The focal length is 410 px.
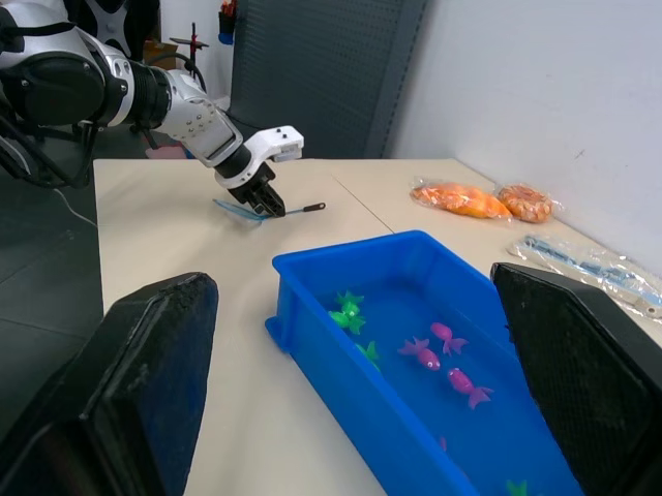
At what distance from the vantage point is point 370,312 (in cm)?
40.9

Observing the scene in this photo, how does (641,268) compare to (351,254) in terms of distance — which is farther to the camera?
(641,268)

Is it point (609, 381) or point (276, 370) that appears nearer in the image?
point (609, 381)

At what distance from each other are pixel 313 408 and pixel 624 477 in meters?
0.28

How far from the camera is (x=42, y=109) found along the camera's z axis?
303 mm

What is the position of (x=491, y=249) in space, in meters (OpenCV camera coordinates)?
(0.242, 0.007, 0.611)

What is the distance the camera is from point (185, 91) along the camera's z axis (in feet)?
1.32

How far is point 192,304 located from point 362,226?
1.678 feet

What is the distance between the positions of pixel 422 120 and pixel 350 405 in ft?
3.02

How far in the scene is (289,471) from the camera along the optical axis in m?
0.27

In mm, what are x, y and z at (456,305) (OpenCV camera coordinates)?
(130, 62, 420)

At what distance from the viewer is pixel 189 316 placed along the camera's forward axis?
78 millimetres

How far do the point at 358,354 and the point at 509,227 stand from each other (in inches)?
20.16

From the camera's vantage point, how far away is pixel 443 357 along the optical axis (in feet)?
1.22

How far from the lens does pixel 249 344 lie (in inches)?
14.04

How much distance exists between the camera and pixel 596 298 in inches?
2.84

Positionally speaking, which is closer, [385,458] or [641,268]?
[385,458]

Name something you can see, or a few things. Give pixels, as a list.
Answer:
- net (244, 212)
